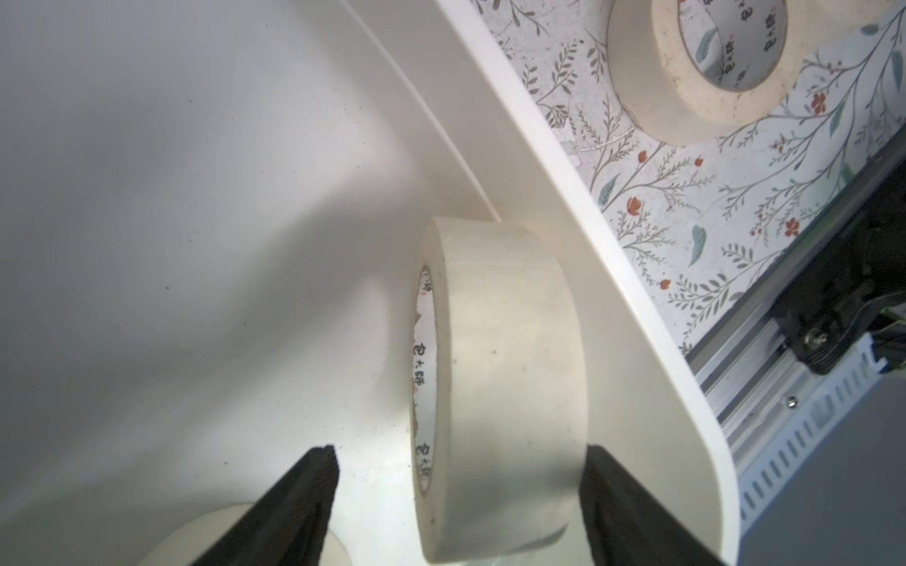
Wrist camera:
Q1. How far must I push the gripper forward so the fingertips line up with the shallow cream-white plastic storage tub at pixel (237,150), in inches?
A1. About 4.3 inches.

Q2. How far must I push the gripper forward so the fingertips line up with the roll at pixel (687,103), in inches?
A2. About 5.6 inches.

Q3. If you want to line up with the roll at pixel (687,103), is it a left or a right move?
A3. Right.

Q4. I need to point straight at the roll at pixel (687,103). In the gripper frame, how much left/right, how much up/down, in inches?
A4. Right 5.3 inches, then up 3.6 inches.

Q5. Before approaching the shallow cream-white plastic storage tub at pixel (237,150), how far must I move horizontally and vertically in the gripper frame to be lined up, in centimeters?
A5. Left 10.8 centimeters, then up 7.2 centimeters.

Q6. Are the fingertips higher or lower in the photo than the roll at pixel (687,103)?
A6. Lower.

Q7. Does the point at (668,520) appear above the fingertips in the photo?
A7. No.

